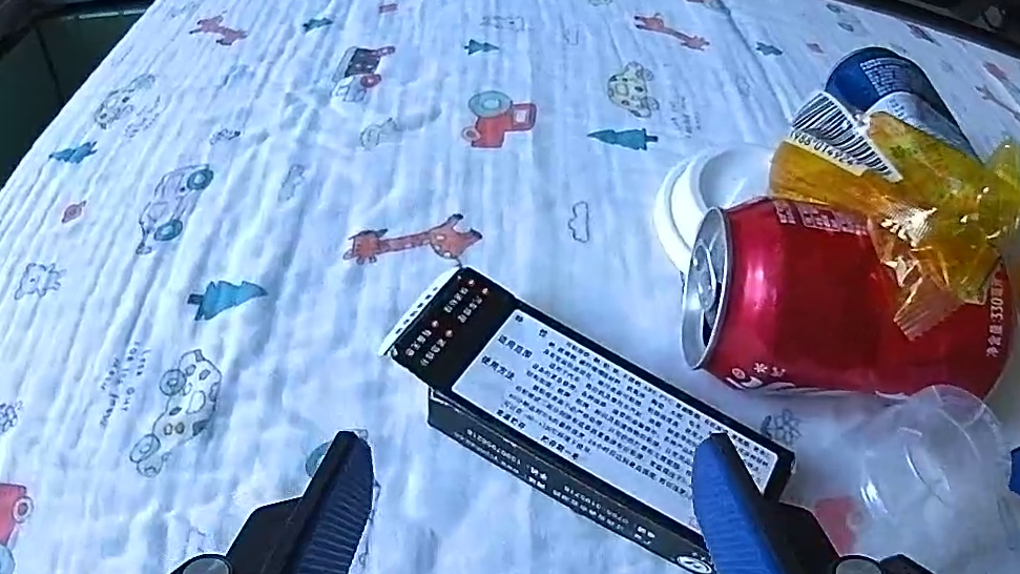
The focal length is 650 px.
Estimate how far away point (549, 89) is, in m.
0.32
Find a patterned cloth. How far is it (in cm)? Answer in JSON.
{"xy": [139, 357], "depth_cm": 20.4}
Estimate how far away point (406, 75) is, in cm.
32.4
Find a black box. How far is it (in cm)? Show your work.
Pixel: (588, 429)
Endpoints: (541, 491), (617, 357)
Size in pixels = √((617 − 541)² + (491 − 357)²) = 154 px
Actual size ≈ 4.7 cm
Depth = focal length × actual size / size in pixels = 650 × 4.7 / 154 = 19.8 cm
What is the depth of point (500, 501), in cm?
18.7
